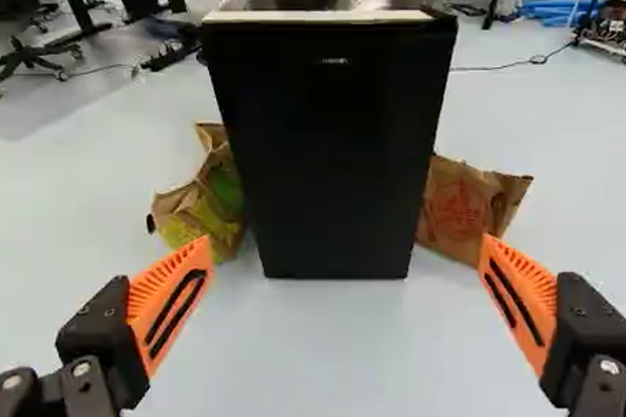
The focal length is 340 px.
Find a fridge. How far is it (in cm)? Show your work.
Pixel: (328, 128)
Endpoints: (225, 126), (436, 126)
Apparent span = 436 - 225 = 211 px
Real span ≈ 44.3 cm
Distance = focal length * real span / apparent span = 340 * 44.3 / 211 = 71.4 cm
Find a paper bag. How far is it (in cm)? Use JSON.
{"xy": [209, 195], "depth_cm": 111.2}
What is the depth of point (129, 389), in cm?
11.7
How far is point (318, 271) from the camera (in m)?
1.061
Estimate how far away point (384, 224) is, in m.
0.916
